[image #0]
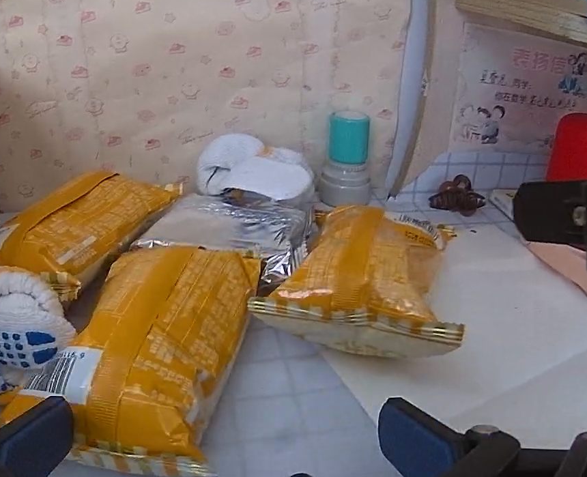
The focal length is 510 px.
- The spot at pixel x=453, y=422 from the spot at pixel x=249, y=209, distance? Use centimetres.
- Approx. 15.0 centimeters
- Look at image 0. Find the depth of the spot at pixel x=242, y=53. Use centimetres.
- Approx. 30.5 centimeters
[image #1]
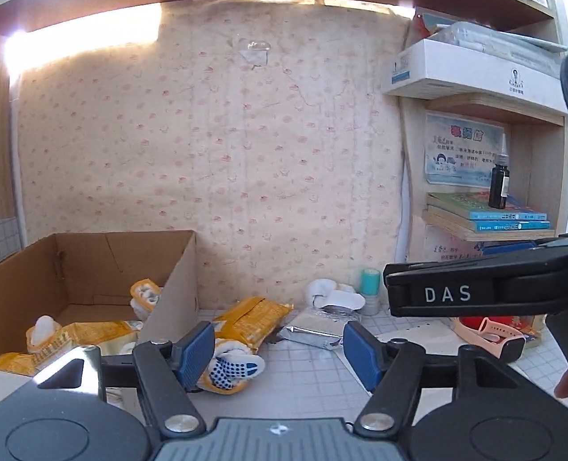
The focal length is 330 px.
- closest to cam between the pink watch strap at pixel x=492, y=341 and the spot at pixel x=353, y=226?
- The pink watch strap at pixel x=492, y=341
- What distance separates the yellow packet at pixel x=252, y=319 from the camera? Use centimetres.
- Approx. 37.0 centimeters
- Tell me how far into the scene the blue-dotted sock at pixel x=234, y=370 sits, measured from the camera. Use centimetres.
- Approx. 28.4 centimeters
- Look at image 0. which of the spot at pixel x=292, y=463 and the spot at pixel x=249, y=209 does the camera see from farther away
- The spot at pixel x=249, y=209
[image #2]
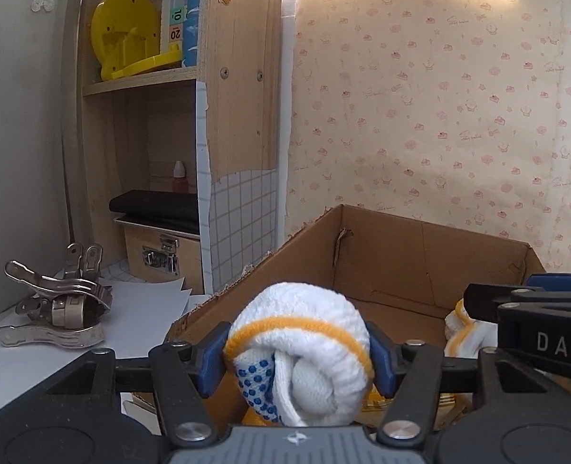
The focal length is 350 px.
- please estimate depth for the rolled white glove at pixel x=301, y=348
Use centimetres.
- Approx. 10.5 centimeters
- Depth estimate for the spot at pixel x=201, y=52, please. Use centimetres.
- Approx. 27.0 centimeters
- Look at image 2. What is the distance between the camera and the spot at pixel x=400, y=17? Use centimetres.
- Approx. 30.4 centimeters
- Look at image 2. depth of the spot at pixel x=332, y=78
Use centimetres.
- Approx. 35.6 centimeters
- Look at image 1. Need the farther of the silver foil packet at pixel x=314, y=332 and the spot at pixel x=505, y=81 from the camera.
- The silver foil packet at pixel x=314, y=332
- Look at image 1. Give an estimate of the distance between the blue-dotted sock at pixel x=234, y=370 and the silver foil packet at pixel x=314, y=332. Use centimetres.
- Approx. 11.8 centimeters
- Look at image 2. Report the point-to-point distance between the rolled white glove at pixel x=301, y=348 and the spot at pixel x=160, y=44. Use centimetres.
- Approx. 44.9 centimeters
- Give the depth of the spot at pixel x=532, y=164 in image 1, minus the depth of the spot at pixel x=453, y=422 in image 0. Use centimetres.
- 17.8 centimeters
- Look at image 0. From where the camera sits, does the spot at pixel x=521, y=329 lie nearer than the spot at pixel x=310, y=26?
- Yep
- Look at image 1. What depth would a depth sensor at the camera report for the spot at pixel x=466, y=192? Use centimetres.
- Approx. 41.9 centimeters
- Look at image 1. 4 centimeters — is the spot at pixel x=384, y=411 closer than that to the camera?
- Nope
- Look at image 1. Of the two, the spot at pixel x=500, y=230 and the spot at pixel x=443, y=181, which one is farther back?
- The spot at pixel x=443, y=181
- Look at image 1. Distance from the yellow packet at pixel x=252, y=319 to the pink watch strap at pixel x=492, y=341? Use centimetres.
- Approx. 29.3 centimeters
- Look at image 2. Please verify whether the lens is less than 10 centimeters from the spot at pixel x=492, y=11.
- Nope
